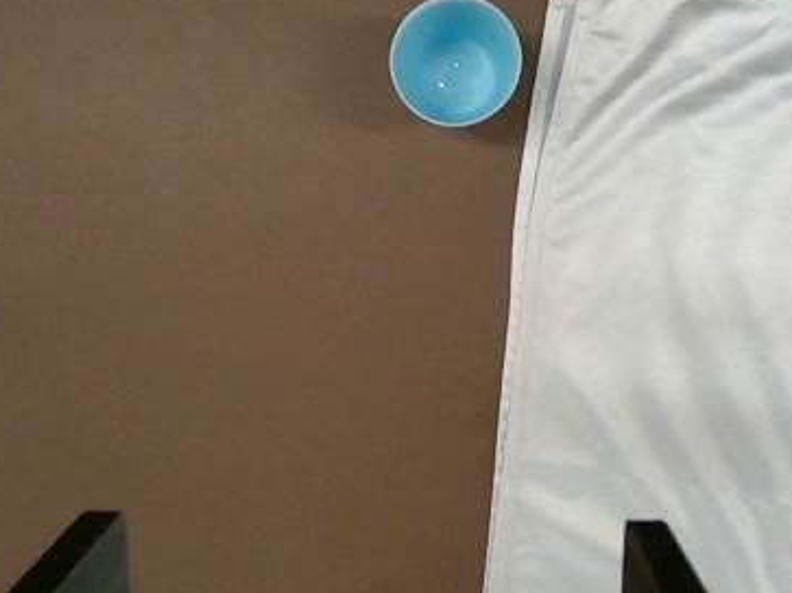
the blue cup vertical displacement from fingertip boresight, wrist camera (cm; count down as positive): -15.1
L/R of the blue cup w.r.t. gripper: right
the blue cup forward separation from fingertips along the gripper's axis (cm): 42.2
